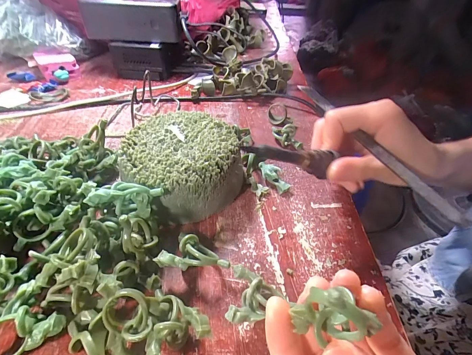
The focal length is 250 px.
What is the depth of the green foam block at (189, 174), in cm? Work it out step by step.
Edges: (118, 167), (243, 167)
Actual size ≈ 11.2 cm
Apparent size = 243 - 118 = 125 px
Distance from the camera = focal length · actual size / apparent size = 250 · 11.2 / 125 = 22.4 cm
